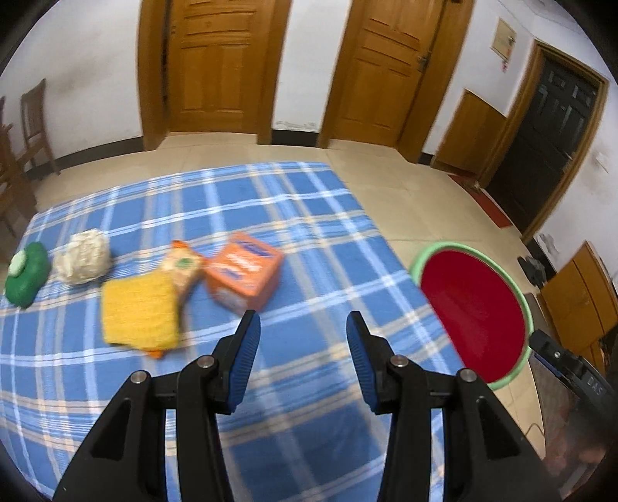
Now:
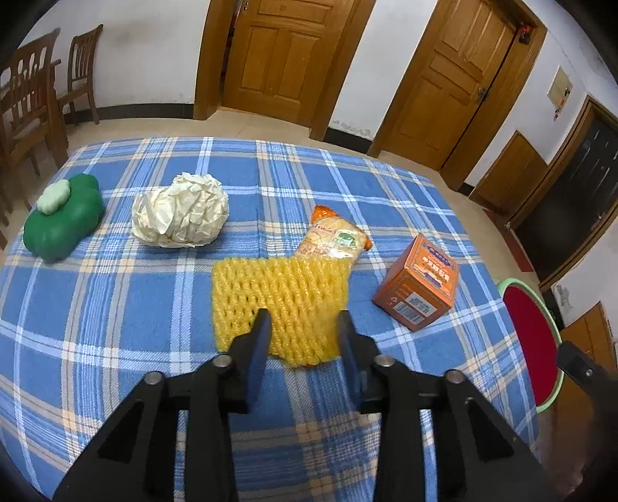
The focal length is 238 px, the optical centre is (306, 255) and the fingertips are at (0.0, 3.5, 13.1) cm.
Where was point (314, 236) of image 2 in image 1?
[163, 262]
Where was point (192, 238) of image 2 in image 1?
[88, 275]
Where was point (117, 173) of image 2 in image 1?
[56, 235]
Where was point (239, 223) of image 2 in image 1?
[125, 255]
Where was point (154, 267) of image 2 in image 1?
[76, 298]
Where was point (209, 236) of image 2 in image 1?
[97, 271]
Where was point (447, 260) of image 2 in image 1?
[267, 250]
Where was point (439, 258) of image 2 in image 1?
[254, 251]
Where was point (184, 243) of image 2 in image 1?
[86, 279]
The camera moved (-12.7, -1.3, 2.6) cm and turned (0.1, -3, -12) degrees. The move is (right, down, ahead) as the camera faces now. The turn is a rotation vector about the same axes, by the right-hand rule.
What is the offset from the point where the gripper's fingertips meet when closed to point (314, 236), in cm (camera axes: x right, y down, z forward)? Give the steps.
Same point in image 1: (163, 262)
Lens distortion: too large to triangulate
Depth ≈ 16.2 cm
Right of the camera = (x - centre x) * depth / focal length = (314 - 306) * 16.2 / 238 = 0.5 cm
Down from the camera = (y - centre y) * depth / focal length = (236 - 255) * 16.2 / 238 = -1.3 cm
From the fingertips = (right, down, depth) - fingertips = (0.5, -1.3, 16.2) - (0.0, 3.5, 13.1) = (0.5, -4.8, 3.1) cm
Between the fingers? no
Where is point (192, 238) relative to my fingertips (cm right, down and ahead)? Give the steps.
Same point in image 1: (88, 275)
Lens distortion: too large to triangulate
Depth ≈ 13.9 cm
Right of the camera ≈ -7.2 cm
Down from the camera ≈ -1.1 cm
From the fingertips = (right, down, depth) - fingertips = (-7.2, -1.1, 13.9) - (0.0, 3.5, 13.1) = (-7.2, -4.6, 0.8) cm
Between the fingers? no
